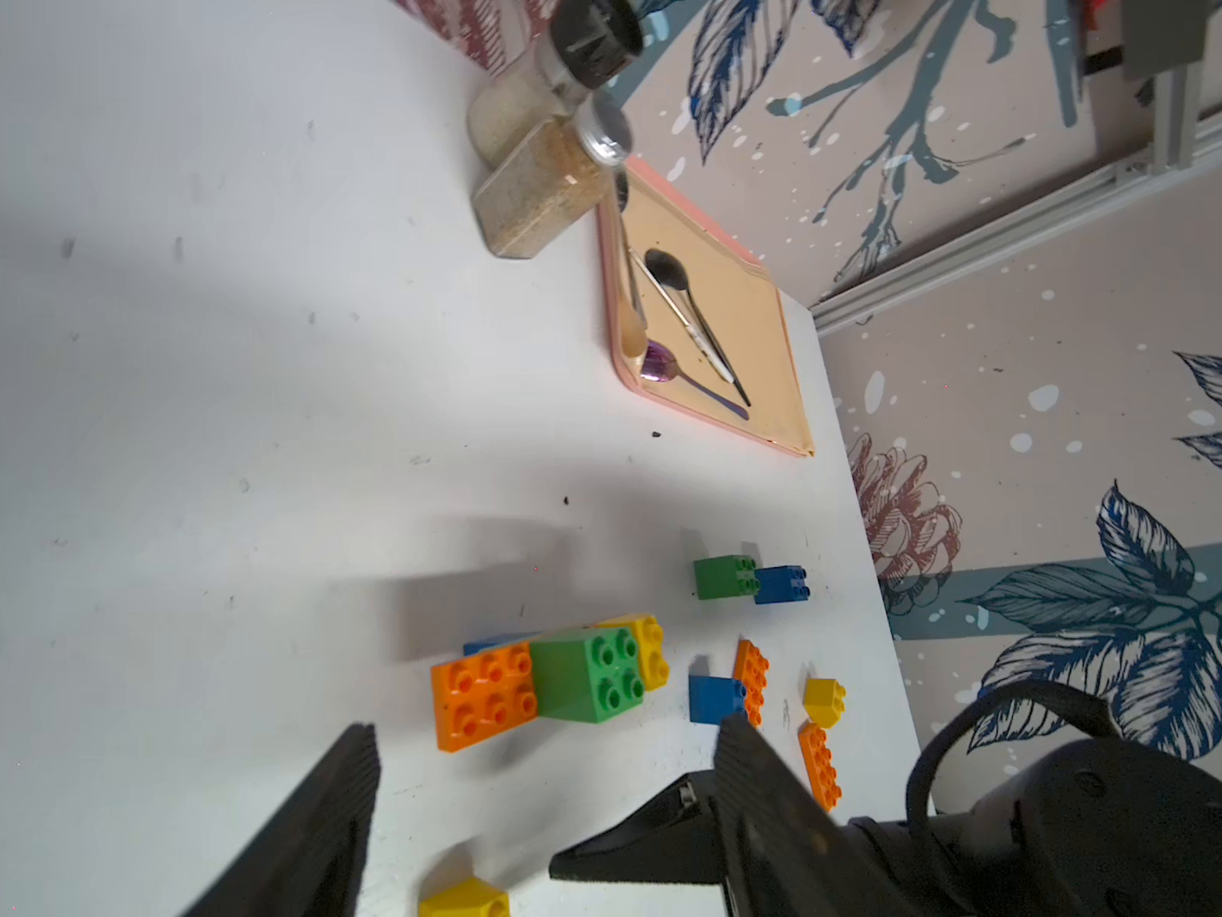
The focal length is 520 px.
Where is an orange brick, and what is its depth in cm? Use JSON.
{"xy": [486, 698], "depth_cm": 22.2}
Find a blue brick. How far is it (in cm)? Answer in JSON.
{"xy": [715, 695], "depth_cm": 39.7}
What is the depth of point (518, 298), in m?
0.39
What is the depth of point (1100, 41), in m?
0.53
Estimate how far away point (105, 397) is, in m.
0.21
